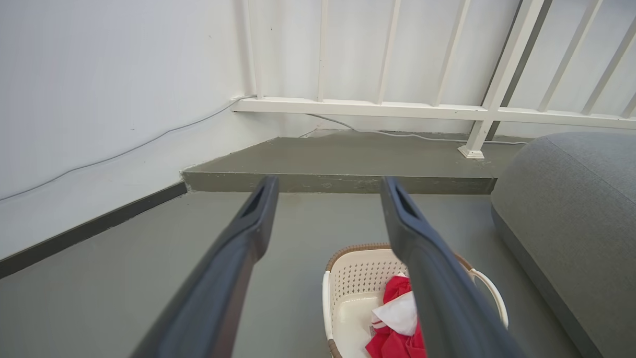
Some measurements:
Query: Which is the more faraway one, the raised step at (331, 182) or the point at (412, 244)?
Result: The raised step at (331, 182).
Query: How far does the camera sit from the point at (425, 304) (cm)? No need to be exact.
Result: 7 cm.
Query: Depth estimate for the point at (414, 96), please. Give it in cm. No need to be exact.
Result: 107 cm.
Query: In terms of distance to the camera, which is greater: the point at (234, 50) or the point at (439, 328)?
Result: The point at (234, 50).
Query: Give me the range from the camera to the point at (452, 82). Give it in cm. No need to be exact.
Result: 104 cm.
